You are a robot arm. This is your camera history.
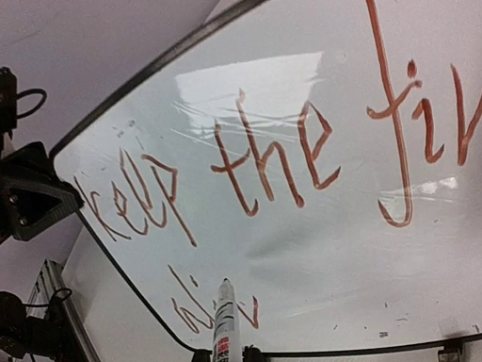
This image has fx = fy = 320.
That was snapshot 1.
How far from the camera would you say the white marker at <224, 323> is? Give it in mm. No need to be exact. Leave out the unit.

117

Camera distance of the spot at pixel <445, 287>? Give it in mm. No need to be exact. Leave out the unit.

136

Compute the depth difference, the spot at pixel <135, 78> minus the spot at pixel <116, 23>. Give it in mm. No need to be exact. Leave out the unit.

-399

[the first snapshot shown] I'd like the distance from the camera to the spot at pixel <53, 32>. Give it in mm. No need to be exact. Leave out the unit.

476

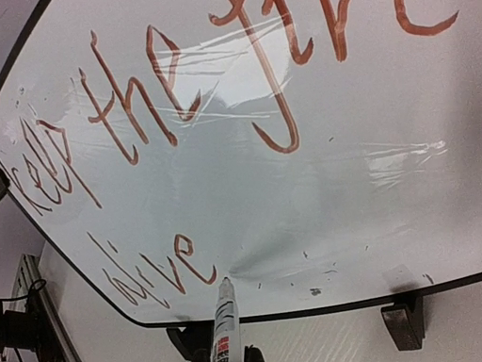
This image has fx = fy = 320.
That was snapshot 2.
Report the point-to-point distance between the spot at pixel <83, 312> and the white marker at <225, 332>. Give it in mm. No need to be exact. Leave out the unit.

365

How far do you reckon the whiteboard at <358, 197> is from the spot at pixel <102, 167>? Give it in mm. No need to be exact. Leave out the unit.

122

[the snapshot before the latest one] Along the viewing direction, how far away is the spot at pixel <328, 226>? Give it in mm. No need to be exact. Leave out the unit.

148

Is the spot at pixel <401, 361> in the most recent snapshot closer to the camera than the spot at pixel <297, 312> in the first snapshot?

yep

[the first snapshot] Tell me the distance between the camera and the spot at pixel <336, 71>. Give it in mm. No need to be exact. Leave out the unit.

114

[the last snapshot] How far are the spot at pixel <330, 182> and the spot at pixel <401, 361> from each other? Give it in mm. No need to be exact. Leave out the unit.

115

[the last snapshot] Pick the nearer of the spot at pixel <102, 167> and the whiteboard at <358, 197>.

whiteboard at <358, 197>

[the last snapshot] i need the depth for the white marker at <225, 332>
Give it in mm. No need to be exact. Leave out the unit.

107

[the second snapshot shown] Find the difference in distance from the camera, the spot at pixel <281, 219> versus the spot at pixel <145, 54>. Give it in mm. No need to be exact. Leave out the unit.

25

